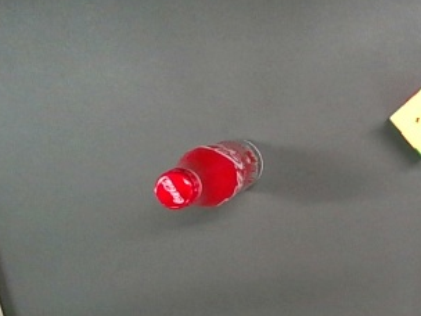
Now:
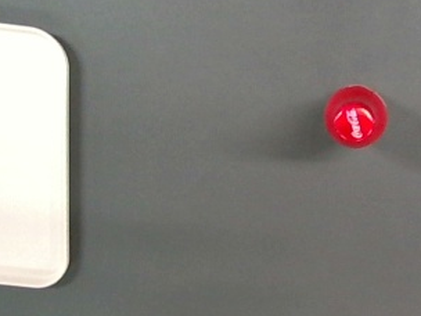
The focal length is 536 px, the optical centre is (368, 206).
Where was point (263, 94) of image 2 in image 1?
[147, 173]
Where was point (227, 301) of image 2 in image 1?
out of view
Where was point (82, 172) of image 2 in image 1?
[9, 289]
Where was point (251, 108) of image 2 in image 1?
[140, 188]
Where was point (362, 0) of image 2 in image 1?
[209, 60]
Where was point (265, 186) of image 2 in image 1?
[175, 256]
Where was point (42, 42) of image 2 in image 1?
out of view
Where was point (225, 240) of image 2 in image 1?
out of view
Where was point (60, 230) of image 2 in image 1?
out of view
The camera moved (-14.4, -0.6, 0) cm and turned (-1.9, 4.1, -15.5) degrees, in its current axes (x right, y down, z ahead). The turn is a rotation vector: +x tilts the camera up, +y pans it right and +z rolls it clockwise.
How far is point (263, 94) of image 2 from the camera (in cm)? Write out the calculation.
Match in image 1: (147, 173)
Lens distortion: small
With the camera's turn undone = (147, 173) rotated by (1.9, -4.1, 15.5) degrees = (120, 89)
Shift in x = 120 − 263 = -143 px
Pixels from centre = 120 − 368 = -248 px
Depth = (focal length × move right − pixels from centre × move ahead) / shift = (536 × (-14.4) − (-248) × 0) / (-143) = (-7718.4 − 0) / (-143) = -7718.4 / (-143) = 54.0 cm
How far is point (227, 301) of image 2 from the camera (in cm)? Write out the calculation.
Match in image 1: out of view, so can't triangulate
Depth by eye ≈ 58.6 cm
